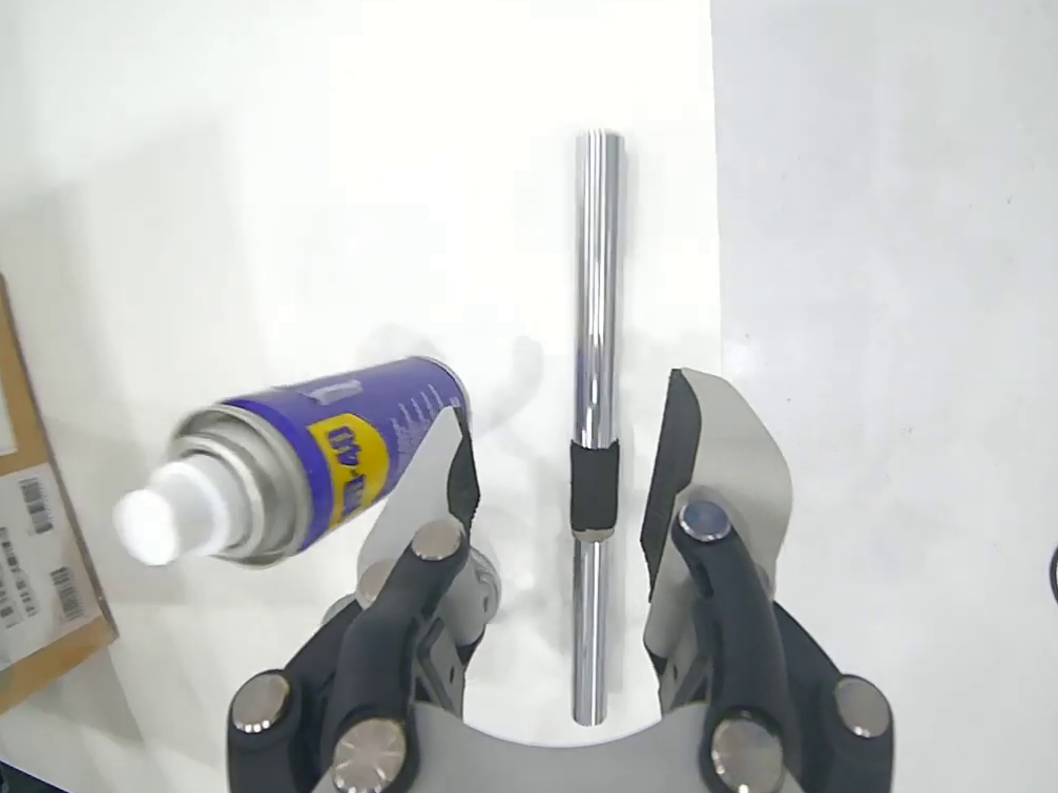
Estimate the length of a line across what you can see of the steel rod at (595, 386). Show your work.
Real size ≈ 22.3 cm
Edges: (592, 725), (598, 130)
Size in the image = sqrt((598 - 592)^2 + (725 - 130)^2) = 595 px
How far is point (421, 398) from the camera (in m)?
0.170
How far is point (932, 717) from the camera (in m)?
0.751
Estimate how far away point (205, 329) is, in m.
0.227
